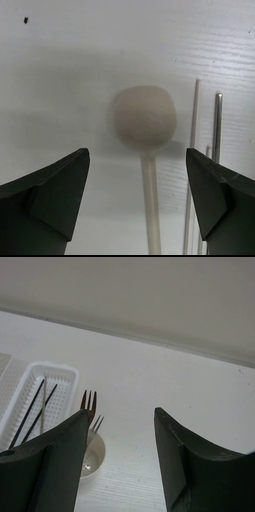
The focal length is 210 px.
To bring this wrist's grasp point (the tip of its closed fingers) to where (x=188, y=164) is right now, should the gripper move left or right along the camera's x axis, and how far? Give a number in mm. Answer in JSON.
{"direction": "right", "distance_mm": 36}

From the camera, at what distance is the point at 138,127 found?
156mm

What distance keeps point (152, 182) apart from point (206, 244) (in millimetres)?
71

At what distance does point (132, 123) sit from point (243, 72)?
85 millimetres

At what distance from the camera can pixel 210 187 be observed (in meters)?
0.09

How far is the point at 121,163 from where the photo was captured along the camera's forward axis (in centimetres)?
16.7

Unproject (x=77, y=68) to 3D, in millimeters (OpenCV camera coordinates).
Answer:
(-35, -43, 153)

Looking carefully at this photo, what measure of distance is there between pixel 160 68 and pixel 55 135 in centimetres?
9.6

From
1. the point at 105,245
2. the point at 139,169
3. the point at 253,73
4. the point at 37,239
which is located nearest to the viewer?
the point at 37,239

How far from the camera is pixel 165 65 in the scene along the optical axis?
14.4 cm

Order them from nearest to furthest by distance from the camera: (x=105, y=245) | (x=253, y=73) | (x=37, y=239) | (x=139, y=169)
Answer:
(x=37, y=239)
(x=253, y=73)
(x=139, y=169)
(x=105, y=245)

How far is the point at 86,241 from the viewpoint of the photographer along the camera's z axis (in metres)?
0.19

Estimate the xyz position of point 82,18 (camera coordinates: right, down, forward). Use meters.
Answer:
(-0.030, -0.074, 0.144)

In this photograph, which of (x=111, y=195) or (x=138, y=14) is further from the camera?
(x=111, y=195)

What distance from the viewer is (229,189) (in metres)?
0.07

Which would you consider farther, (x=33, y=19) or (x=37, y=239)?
(x=33, y=19)

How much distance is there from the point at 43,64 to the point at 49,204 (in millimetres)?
106

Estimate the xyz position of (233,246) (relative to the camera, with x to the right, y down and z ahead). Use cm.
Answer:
(3.9, 4.4, 7.3)

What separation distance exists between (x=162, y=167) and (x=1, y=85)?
13.9 centimetres

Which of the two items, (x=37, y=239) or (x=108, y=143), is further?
(x=108, y=143)

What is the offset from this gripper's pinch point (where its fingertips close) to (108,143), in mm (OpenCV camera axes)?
(-21, -6, 15)

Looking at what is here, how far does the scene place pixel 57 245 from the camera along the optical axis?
10.0 cm

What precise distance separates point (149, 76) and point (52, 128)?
85 mm

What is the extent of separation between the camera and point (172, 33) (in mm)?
138

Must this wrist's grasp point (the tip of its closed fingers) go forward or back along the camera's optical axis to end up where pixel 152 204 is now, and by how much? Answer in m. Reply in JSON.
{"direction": "forward", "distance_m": 0.023}

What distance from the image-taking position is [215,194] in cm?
8.6

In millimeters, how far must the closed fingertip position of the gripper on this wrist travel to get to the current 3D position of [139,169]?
23
